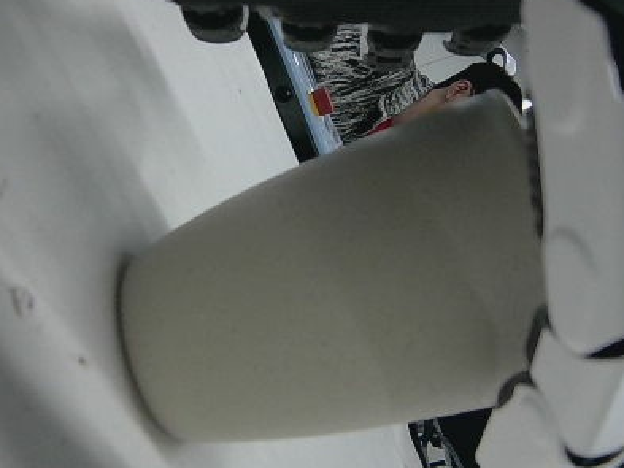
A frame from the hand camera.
What is the distance between the camera and the point at (364, 143) (cm)? Number only.
Answer:
17.2
Report the depth value at the point at (600, 61). In cm, please. Number only.
Answer:
7.2
Depth order question: does the point at (153, 88) come after the point at (515, 292) going away from the camera? Reply YES or NO.
Answer:
YES
Could you check which is nearer to the camera, the point at (588, 375) or the point at (299, 384)?
Answer:
point at (588, 375)
Camera distance of the point at (159, 357) (cm)? Number only.
Answer:
17.7
